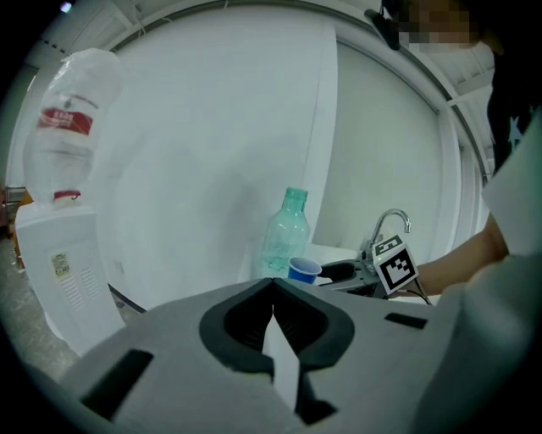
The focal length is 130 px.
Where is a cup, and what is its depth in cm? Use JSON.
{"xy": [307, 273], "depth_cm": 23.1}
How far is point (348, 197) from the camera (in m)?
0.647
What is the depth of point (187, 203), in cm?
47.3
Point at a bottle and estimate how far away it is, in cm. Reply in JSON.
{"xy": [289, 230], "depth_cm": 33.4}
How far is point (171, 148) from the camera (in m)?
0.437
